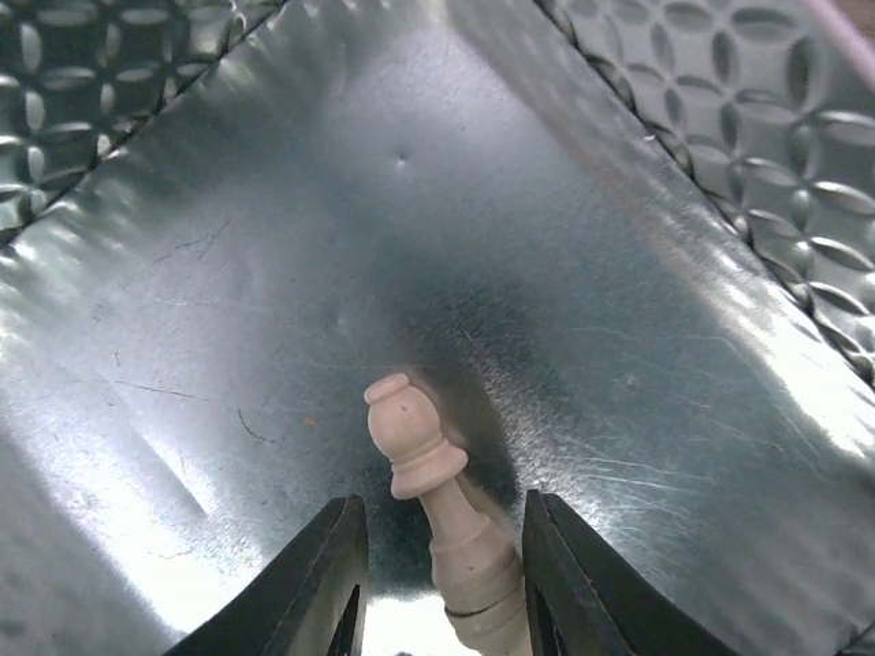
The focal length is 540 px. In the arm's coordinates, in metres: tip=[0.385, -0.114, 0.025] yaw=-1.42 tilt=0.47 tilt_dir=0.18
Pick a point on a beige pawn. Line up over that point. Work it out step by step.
Beige pawn: at (475, 561)
Where the gripper would land: (446, 526)
Offset right in the picture: about 0.004 m
Offset up in the picture: about -0.005 m
Picture right, in the arm's axes = (cos(yaw), sin(yaw)) = (cos(-1.42), sin(-1.42)) = (0.150, -0.989)
Picture up, in the arm's axes = (-sin(yaw), cos(yaw)) = (0.989, 0.150)
Move = offset right * picture right + offset up * picture up = 0.004 * (0.150, -0.989) + (-0.005) * (0.989, 0.150) = (-0.004, -0.005) m
Goal = tip + move = (0.385, -0.114) + (-0.004, -0.005) = (0.381, -0.119) m
Length of the move = sqrt((-0.004)^2 + (-0.005)^2) = 0.006 m
Lined up already (within 0.02 m)? 0.006 < 0.02, so yes
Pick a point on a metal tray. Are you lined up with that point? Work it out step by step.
Metal tray: at (412, 187)
Where the gripper would land: (446, 526)
Offset right in the picture: about -0.006 m
Offset up in the picture: about 0.065 m
Picture right, in the arm's axes = (cos(yaw), sin(yaw)) = (cos(-1.42), sin(-1.42)) = (0.150, -0.989)
Picture up, in the arm's axes = (-sin(yaw), cos(yaw)) = (0.989, 0.150)
Move = offset right * picture right + offset up * picture up = -0.006 * (0.150, -0.989) + 0.065 * (0.989, 0.150) = (0.063, 0.016) m
Goal = tip + move = (0.385, -0.114) + (0.063, 0.016) = (0.448, -0.098) m
Length of the move = sqrt(0.063^2 + 0.016^2) = 0.065 m
Lined up (within 0.02 m)? 0.065 >= 0.02, so no
